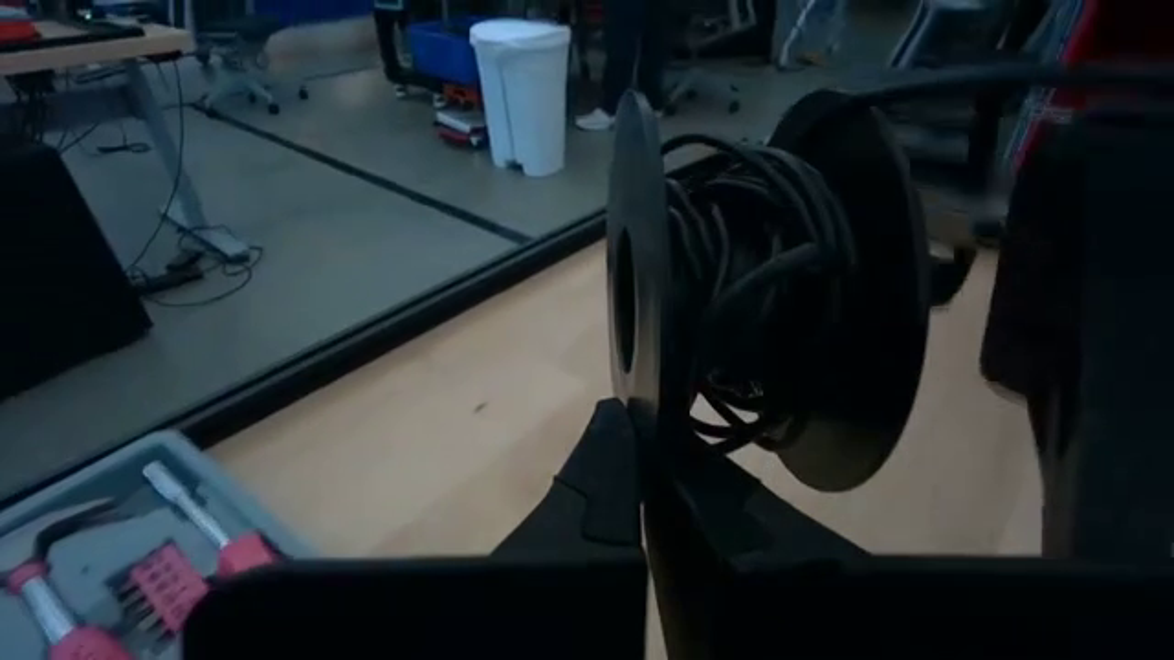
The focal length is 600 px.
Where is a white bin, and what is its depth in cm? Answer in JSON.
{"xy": [520, 46], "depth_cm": 248.9}
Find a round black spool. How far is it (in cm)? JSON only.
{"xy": [853, 391], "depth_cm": 11.0}
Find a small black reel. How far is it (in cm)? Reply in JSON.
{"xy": [767, 257], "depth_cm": 11.2}
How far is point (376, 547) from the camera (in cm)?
27.7
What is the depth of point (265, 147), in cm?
327.7
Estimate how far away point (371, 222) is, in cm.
244.5
